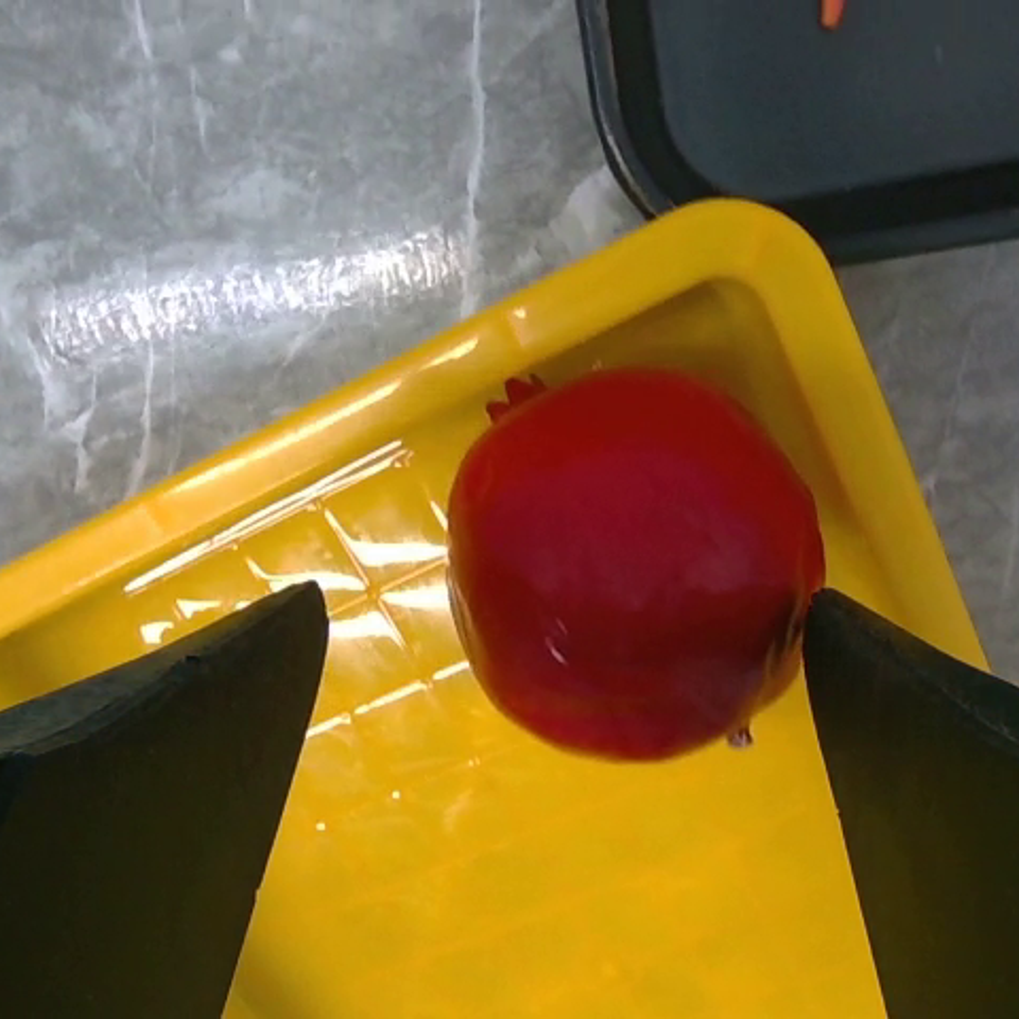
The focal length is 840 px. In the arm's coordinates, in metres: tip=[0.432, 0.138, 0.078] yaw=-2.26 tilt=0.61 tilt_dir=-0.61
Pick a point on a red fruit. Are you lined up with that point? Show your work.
Red fruit: pixel (635, 557)
Where the gripper would land if lowered straight down: (558, 608)
Gap right in the picture ≈ 0.014 m
Gap up in the picture ≈ 0.013 m
Picture right, in the arm's axes = (cos(yaw), sin(yaw)) = (cos(-2.26), sin(-2.26)) = (-0.636, -0.772)
Picture up, in the arm's axes = (-sin(yaw), cos(yaw)) = (0.772, -0.636)
Move = gap right × picture right + gap up × picture up = 0.014 × (-0.636, -0.772) + 0.013 × (0.772, -0.636) = (0.001, -0.019) m
Goal = tip + move = (0.432, 0.138) + (0.001, -0.019) = (0.433, 0.119) m
Length of the move = √(0.001² + (-0.019)²) = 0.019 m
Lined up (within 0.02 m)? 0.019 < 0.02, so yes
